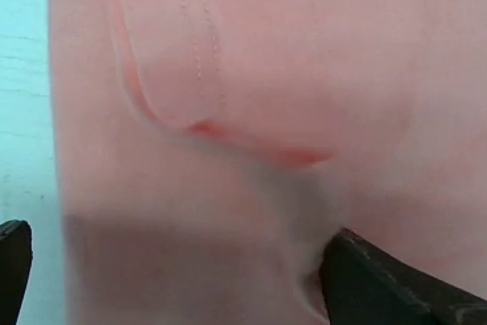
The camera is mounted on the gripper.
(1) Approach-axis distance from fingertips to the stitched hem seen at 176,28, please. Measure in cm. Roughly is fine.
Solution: 6 cm
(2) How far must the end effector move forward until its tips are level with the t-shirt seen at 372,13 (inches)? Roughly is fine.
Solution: 2 in
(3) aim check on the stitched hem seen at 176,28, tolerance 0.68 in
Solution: no
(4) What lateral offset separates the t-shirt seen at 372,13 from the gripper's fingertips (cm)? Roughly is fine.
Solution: 6 cm right
